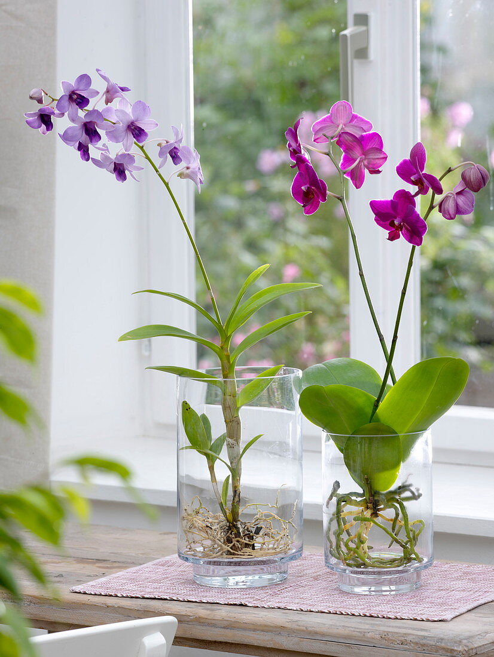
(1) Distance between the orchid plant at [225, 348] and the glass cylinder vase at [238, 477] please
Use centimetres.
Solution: Roughly 15 cm.
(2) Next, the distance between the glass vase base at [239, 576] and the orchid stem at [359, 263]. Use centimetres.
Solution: Somewhere around 40 cm.
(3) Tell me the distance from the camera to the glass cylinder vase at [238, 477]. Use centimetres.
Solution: Estimated at 164 cm.
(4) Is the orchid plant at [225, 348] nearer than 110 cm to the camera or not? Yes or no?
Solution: No
